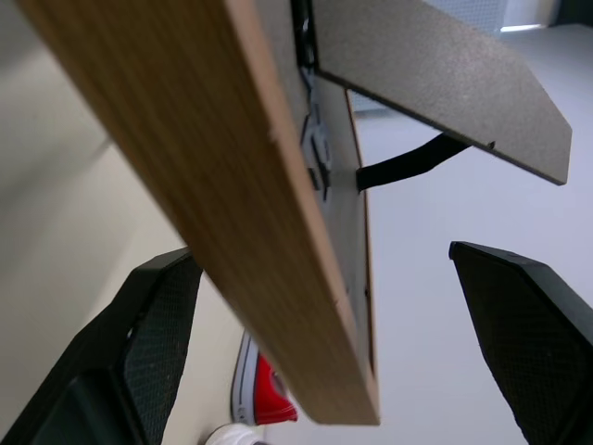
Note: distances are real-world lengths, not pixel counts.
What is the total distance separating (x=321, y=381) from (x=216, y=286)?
0.134ft

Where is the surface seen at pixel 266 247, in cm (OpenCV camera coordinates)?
(-0.5, 0.4, 6.6)

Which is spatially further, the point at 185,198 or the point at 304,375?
the point at 304,375

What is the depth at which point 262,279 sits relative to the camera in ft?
0.231

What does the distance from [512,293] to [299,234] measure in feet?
0.155

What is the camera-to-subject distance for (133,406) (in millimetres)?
59

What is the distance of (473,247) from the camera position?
9.6 centimetres

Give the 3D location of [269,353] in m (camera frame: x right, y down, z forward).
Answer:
(-0.005, 0.031, 0.085)

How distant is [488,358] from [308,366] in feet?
0.140

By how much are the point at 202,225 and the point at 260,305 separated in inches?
0.87

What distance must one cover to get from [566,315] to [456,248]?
0.145ft

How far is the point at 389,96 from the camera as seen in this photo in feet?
0.251

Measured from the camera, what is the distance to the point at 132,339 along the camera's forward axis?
0.060 meters

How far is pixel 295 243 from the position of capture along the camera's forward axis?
6.5cm

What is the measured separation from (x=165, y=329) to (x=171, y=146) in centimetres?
3.7

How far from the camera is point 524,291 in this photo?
0.071 m

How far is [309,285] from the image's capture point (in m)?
0.071

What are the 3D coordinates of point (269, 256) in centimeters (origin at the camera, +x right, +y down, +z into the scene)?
(-0.4, 0.6, 6.7)

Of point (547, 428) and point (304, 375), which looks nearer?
point (547, 428)

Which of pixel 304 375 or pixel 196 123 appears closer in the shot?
pixel 196 123

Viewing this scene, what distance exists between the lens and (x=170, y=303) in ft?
0.246
